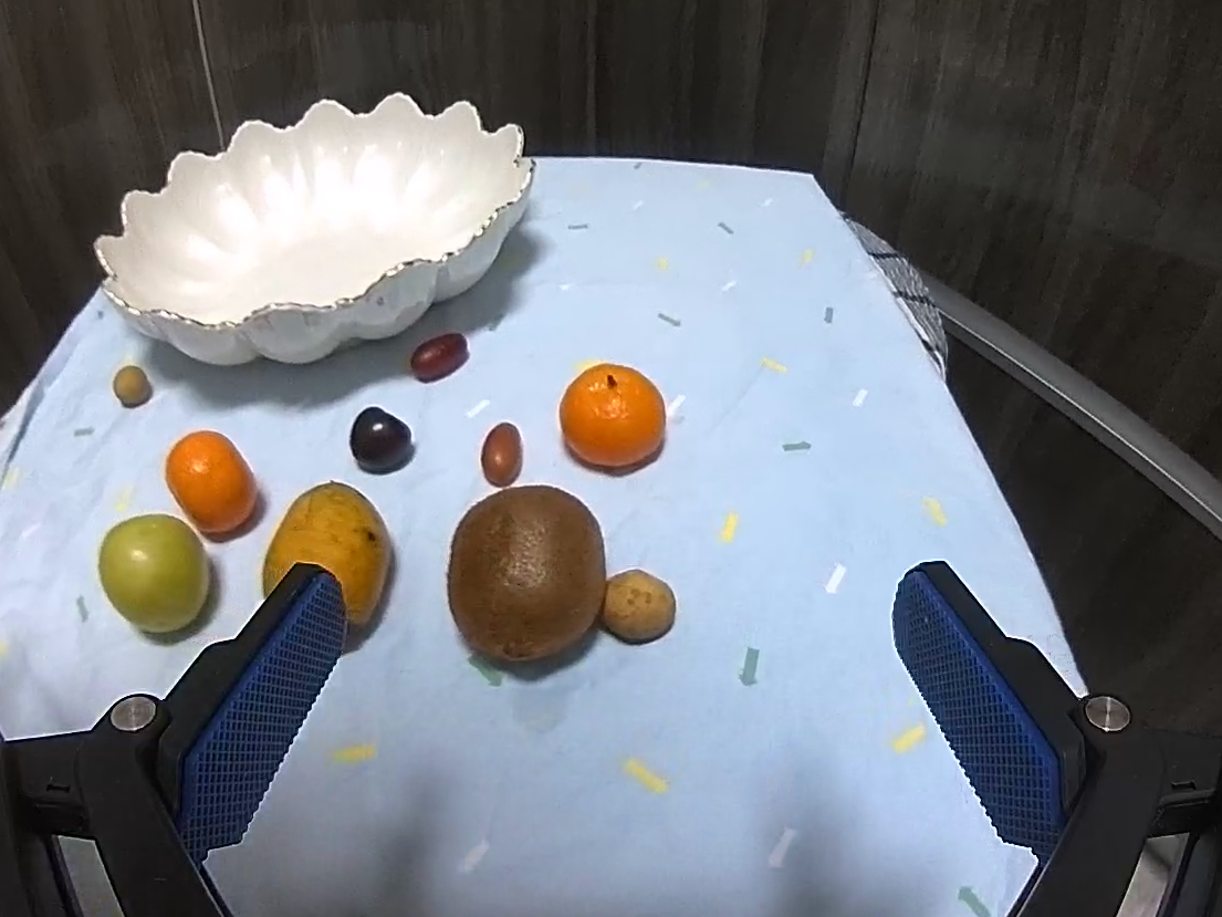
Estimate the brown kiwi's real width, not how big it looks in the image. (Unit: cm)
About 5.2 centimetres.
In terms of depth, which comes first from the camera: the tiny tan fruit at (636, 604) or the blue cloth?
The blue cloth is the nearer one.
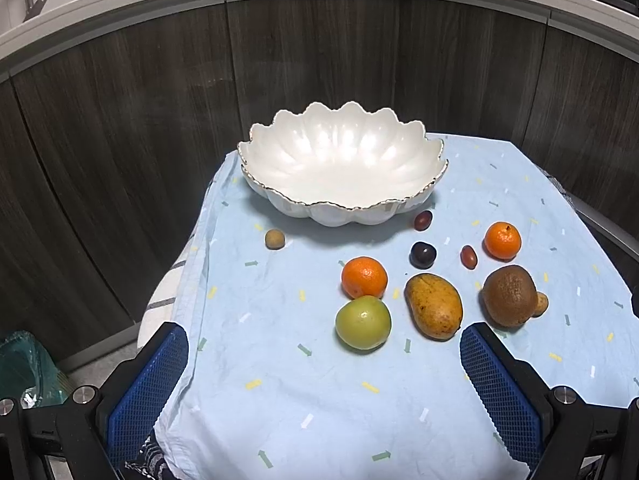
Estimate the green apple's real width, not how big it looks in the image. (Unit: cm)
About 4.7 centimetres.
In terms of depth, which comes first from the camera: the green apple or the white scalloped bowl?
The green apple is the nearer one.
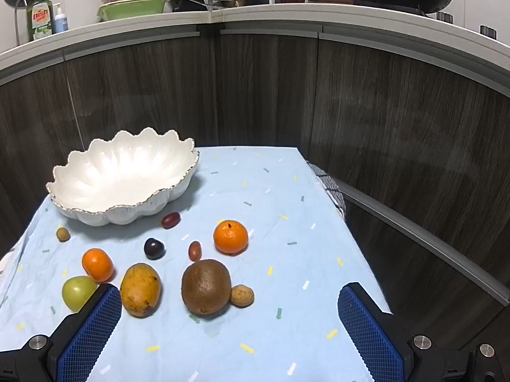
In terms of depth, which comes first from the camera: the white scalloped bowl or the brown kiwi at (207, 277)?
The brown kiwi is the nearer one.
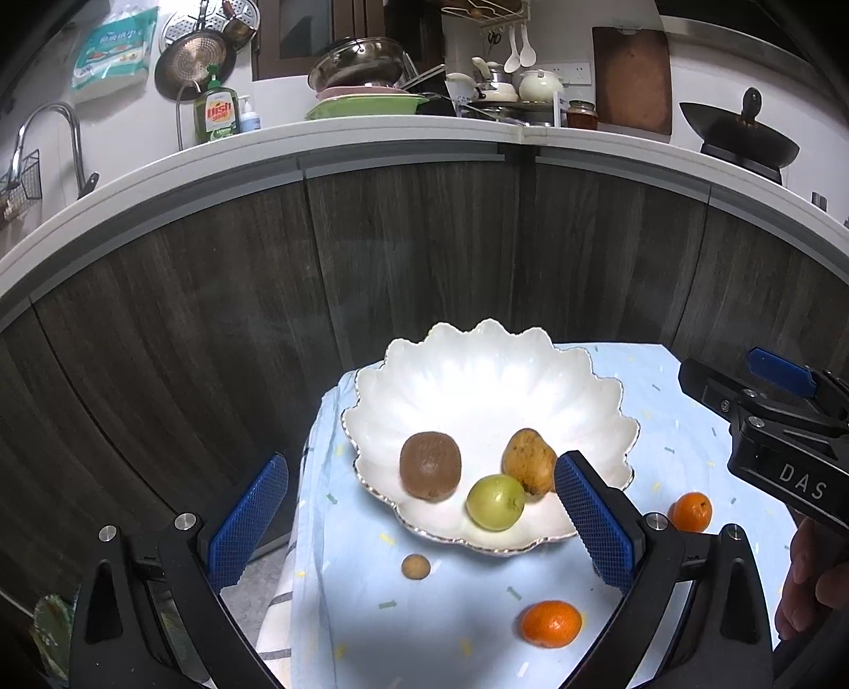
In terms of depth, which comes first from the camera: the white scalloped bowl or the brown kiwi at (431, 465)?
The brown kiwi is the nearer one.
